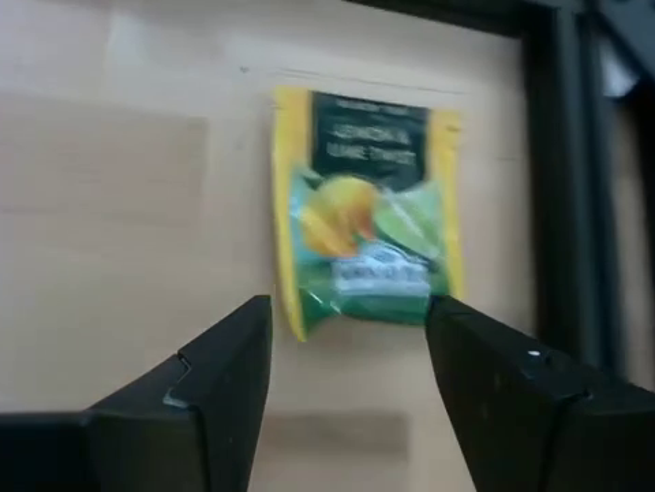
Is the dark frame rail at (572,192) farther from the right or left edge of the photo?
left
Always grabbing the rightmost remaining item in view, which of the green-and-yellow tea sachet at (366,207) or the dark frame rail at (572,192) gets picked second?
the green-and-yellow tea sachet
